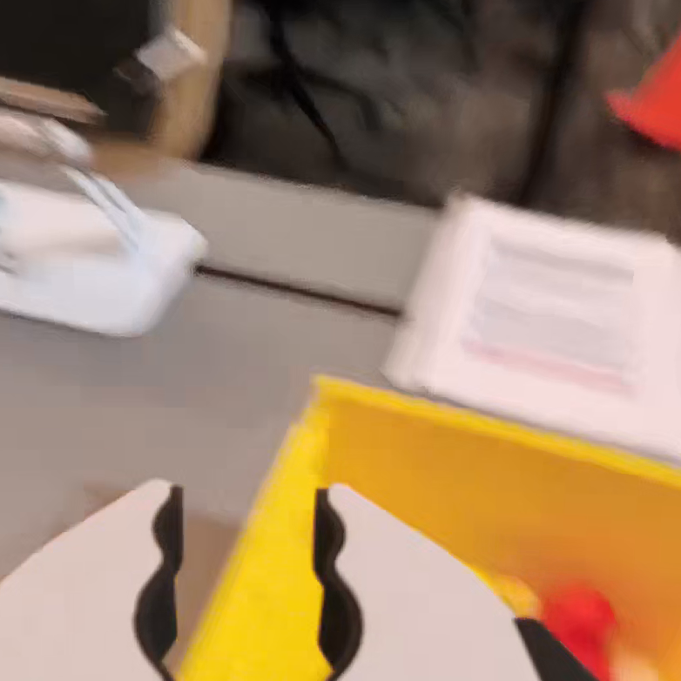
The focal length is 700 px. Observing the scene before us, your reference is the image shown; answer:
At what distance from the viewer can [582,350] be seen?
1.863ft

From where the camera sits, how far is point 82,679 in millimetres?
73

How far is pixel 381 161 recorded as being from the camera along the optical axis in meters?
2.636

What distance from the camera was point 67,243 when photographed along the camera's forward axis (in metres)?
0.581

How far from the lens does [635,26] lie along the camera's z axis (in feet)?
13.710
